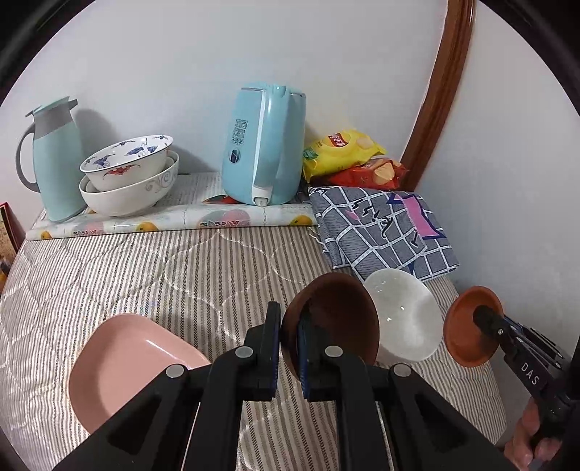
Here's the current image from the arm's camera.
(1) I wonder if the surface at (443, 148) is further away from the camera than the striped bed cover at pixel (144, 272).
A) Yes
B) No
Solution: A
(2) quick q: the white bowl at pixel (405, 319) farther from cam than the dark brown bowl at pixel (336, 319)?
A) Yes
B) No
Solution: A
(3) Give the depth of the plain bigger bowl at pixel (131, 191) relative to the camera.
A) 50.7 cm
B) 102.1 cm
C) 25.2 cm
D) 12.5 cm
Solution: C
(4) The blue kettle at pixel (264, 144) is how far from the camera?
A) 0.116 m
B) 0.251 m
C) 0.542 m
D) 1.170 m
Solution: B
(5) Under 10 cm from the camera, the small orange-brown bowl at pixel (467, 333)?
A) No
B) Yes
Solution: A
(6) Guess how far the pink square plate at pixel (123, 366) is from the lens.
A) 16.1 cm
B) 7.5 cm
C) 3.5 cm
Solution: A
